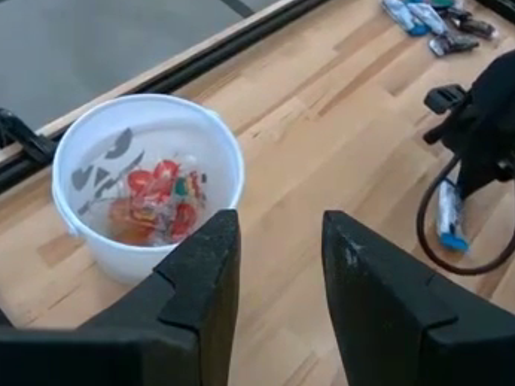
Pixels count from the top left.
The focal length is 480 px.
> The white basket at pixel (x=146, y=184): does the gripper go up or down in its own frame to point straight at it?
down
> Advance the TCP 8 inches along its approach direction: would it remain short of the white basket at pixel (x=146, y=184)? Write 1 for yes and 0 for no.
1
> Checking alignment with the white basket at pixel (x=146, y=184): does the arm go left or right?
left
